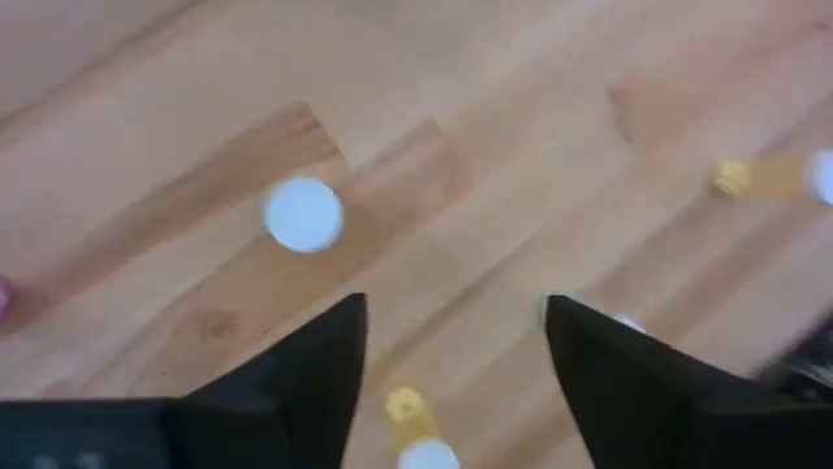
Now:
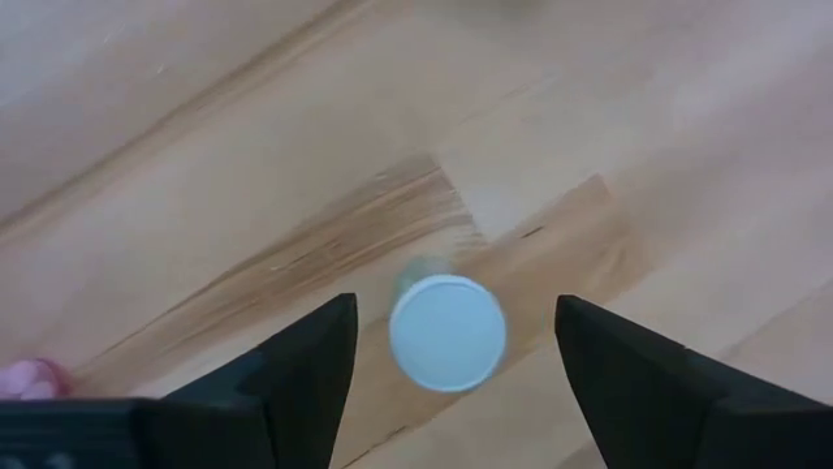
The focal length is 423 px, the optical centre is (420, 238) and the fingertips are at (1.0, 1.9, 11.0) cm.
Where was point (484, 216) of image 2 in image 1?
[349, 148]
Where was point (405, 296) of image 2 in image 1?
[274, 194]
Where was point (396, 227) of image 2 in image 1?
[280, 158]
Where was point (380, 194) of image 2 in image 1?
[266, 134]
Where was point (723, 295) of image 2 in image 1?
[525, 201]
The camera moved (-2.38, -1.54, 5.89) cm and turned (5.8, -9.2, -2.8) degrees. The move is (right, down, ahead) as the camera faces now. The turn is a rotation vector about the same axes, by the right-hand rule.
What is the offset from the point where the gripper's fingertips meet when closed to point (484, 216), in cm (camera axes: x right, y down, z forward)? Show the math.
Match in image 1: (349, 148)
Lens distortion: small
Corrected for the turn = (349, 148) rotated by (-5.8, 9.2, 2.8) degrees = (421, 191)
Shift in x = 421 - 484 = -63 px
Pixels from centre = 421 - 420 = 1 px
Depth = (focal length * move right - pixels from centre * move ahead) / shift = (423 * (-2.38) - 1 * 5.89) / (-63) = (-1006.74 - 5.89) / (-63) = -1012.63 / (-63) = 16.1 cm
Right of the camera = (x - centre x) * depth / focal length = (484 - 420) * 16.1 / 423 = 2.4 cm
Down from the camera = (y - centre y) * depth / focal length = (216 - 238) * 16.1 / 423 = -0.8 cm
Offset = (right, down, depth) - fingertips = (2.4, -0.8, 16.1) - (1.0, 1.9, 11.0) = (1.4, -2.7, 5.1) cm
Would closing now pinch that exact spot? no
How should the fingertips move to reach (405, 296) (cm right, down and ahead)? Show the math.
Match in image 1: (274, 194)
Lens distortion: small
Corrected for the turn = (274, 194) rotated by (-5.8, 9.2, 2.8) degrees = (348, 233)
Shift in y = 233 - 296 = -63 px
Pixels from centre = 233 - 238 = -5 px
Depth = (focal length * move down - pixels from centre * move ahead) / shift = (423 * (-1.54) - (-5) * 5.89) / (-63) = (-651.42 - (-29.45)) / (-63) = -621.97 / (-63) = 9.9 cm
Right of the camera = (x - centre x) * depth / focal length = (405 - 420) * 9.9 / 423 = -0.4 cm
Down from the camera = (y - centre y) * depth / focal length = (296 - 238) * 9.9 / 423 = 1.4 cm
Offset = (right, down, depth) - fingertips = (-0.4, 1.4, 9.9) - (1.0, 1.9, 11.0) = (-1.4, -0.5, -1.1) cm
Would closing now pinch that exact spot? yes
